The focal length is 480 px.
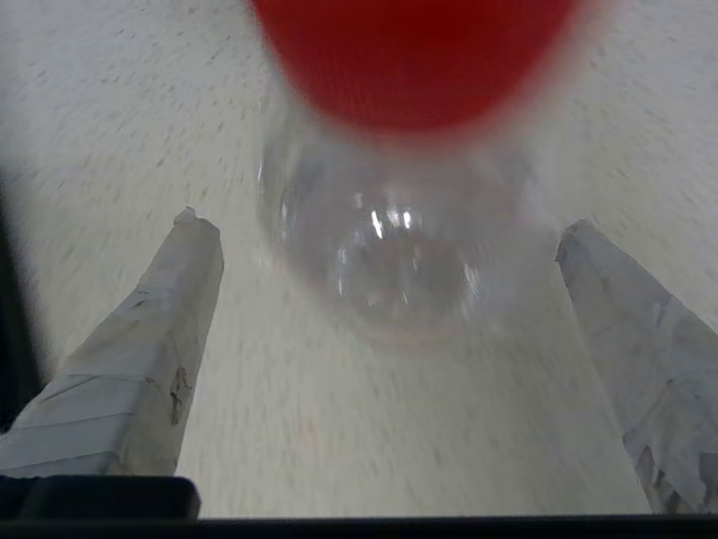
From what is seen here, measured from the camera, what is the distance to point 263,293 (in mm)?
239

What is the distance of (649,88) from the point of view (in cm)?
24.7

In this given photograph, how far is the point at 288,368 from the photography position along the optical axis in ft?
0.755

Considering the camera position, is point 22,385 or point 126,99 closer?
point 22,385

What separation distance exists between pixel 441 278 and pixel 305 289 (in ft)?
0.218

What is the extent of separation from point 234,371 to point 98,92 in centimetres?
17.9

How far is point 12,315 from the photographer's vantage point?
0.780 feet

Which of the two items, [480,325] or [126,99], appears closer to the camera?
[480,325]

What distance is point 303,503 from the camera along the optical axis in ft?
0.712

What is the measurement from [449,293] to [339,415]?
7.7 cm

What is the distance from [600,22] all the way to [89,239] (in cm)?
29.5

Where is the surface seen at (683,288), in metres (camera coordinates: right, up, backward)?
(0.150, -0.009, -0.225)

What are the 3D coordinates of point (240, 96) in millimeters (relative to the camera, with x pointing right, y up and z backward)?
(-66, 95, -264)

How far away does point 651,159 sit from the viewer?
239mm

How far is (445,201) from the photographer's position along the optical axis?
9.54 inches

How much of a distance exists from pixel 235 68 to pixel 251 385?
0.569 feet

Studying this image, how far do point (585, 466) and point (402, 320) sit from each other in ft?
0.336

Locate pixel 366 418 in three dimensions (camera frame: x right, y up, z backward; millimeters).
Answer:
(3, -69, -223)

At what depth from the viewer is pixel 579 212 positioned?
236 mm

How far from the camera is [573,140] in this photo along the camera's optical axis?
24.4cm
